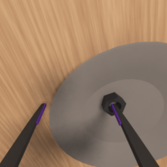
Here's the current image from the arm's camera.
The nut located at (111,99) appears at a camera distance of 130 millimetres.
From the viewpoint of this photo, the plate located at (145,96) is 147 millimetres away.
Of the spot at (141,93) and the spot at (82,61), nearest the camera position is the spot at (82,61).
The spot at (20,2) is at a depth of 96 millimetres.
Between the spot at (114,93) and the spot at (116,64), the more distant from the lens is the spot at (114,93).
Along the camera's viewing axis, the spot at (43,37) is 110 millimetres out.
